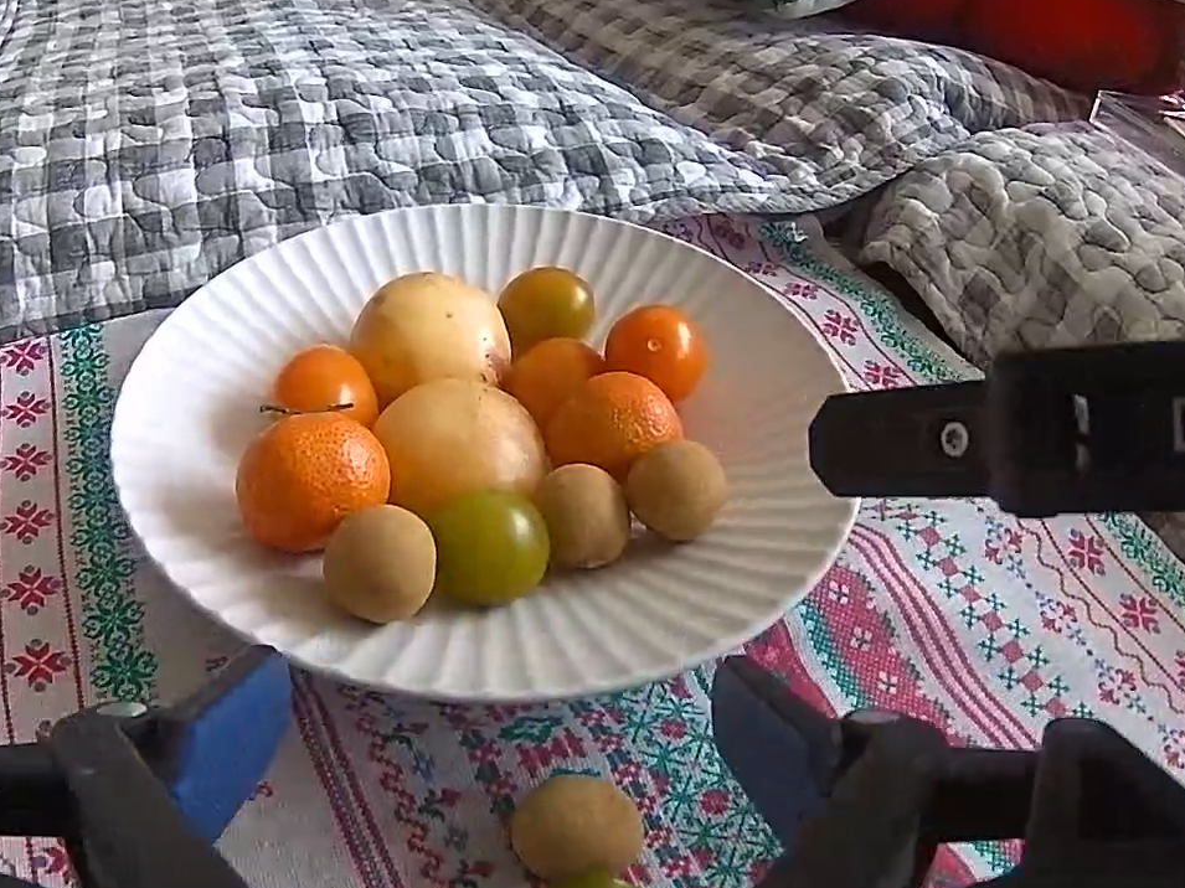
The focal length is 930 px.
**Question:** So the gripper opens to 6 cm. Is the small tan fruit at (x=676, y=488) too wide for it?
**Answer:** No.

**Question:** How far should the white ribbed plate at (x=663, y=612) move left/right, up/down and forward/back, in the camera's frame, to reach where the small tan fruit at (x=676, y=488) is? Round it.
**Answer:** 1 cm right / 3 cm up / 2 cm forward.

